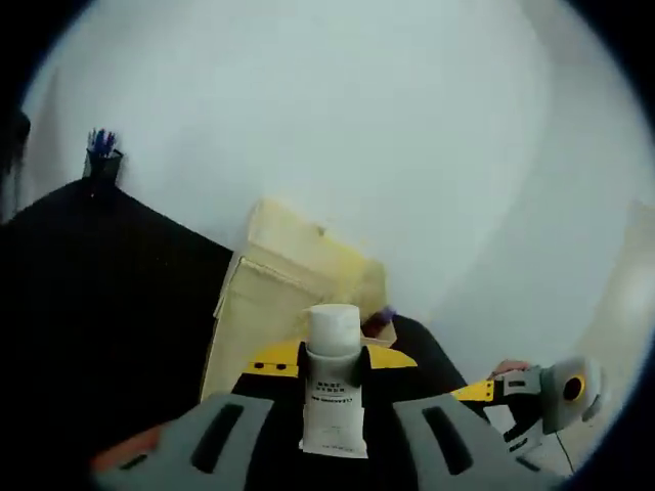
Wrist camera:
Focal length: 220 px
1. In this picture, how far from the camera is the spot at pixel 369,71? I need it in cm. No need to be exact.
approximately 34 cm
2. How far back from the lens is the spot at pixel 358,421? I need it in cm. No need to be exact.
approximately 9 cm
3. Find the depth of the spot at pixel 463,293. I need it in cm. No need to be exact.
approximately 68 cm
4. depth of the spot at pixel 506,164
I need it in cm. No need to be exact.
approximately 52 cm
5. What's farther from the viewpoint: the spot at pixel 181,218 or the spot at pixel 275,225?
the spot at pixel 181,218
